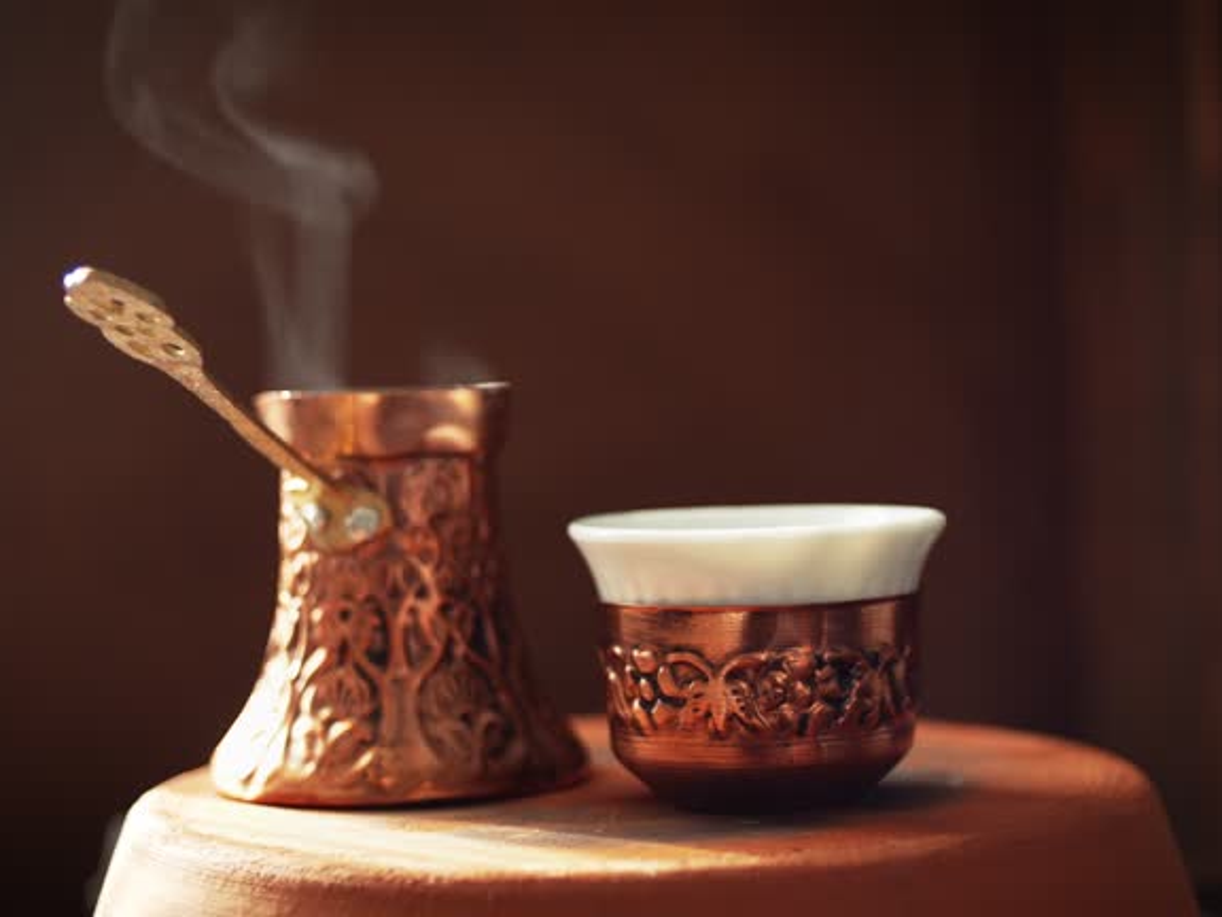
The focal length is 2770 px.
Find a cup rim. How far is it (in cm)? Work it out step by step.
Location: (745, 525)
Endpoints: (567, 529), (945, 516)
Apparent size = √((945 - 567)² + (529 - 516)²) = 378 px
Real size ≈ 7.3 cm
Distance from the camera = focal length · real size / apparent size = 2770 · 7.3 / 378 = 53.5 cm
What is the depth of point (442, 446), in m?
0.530
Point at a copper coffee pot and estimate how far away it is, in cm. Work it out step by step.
Location: (370, 591)
Endpoints: (115, 277), (467, 794)
Apparent size = √((467 - 115)² + (794 - 277)²) = 625 px
Real size ≈ 11.9 cm
Distance from the camera = focal length · real size / apparent size = 2770 · 11.9 / 625 = 52.7 cm
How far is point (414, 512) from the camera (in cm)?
52.9
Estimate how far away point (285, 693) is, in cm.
52.9
